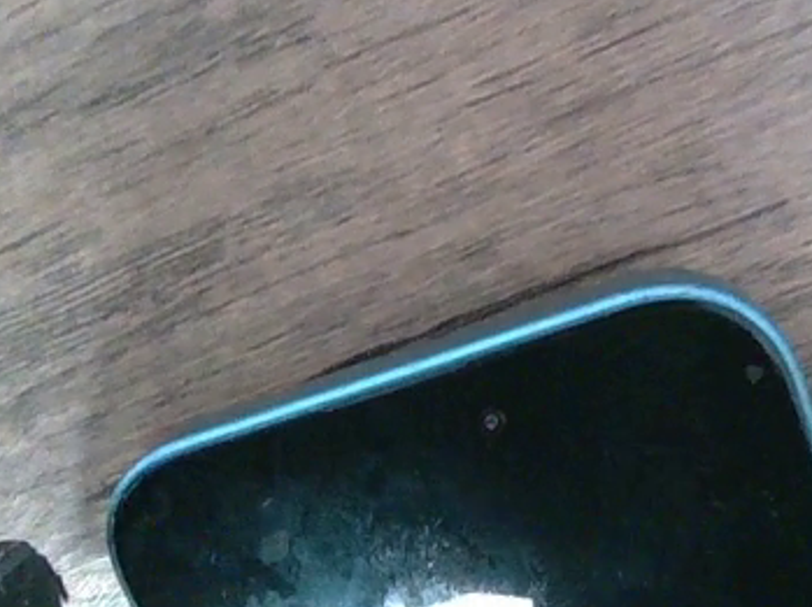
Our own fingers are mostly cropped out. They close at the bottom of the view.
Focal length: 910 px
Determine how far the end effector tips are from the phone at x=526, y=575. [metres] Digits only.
0.007
